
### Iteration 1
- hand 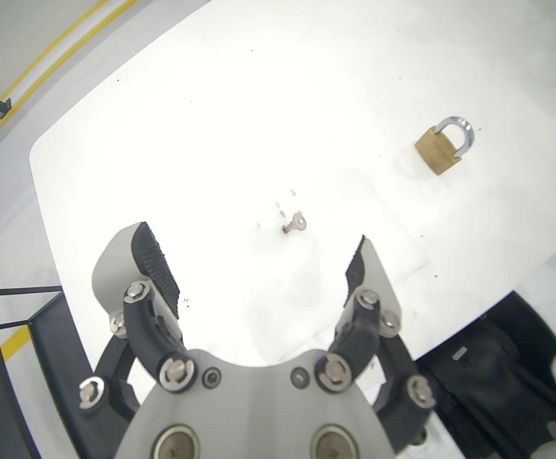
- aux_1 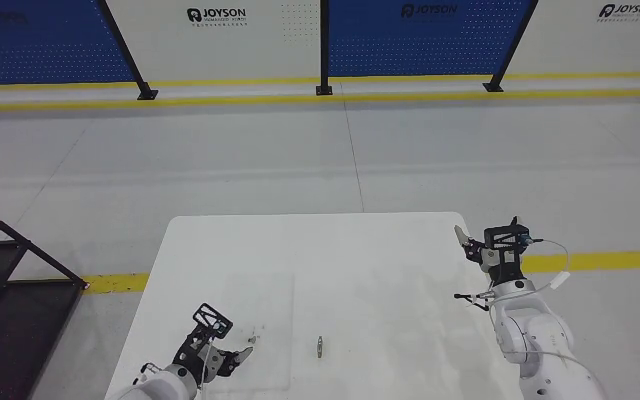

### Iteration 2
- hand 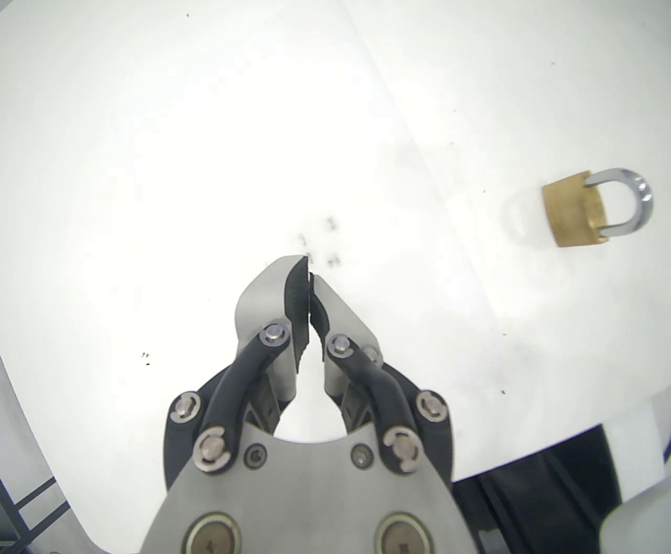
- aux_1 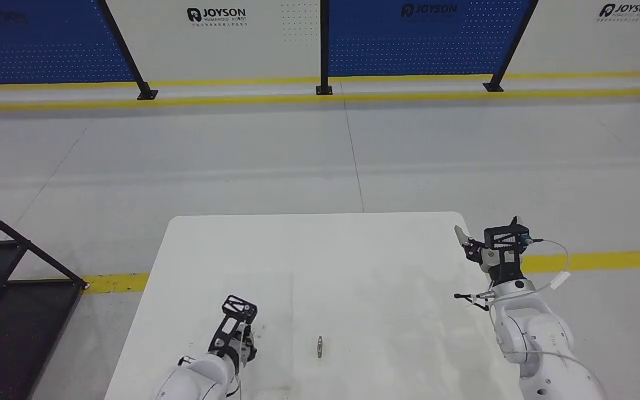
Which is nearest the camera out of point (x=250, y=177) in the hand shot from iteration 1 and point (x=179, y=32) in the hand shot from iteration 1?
Point (x=250, y=177) in the hand shot from iteration 1, I think.
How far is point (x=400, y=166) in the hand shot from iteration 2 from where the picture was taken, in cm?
Maybe 17.7 cm.
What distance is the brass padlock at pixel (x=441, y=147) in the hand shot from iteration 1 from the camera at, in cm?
I'd estimate 20.2 cm.
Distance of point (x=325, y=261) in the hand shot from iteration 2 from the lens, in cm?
The depth is 18.6 cm.
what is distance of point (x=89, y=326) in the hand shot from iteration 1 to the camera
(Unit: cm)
The camera is 27.8 cm from point (x=89, y=326) in the hand shot from iteration 1.
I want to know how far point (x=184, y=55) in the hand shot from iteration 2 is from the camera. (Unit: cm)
Approximately 18.6 cm.
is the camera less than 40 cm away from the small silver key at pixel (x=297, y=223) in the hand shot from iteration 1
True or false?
true
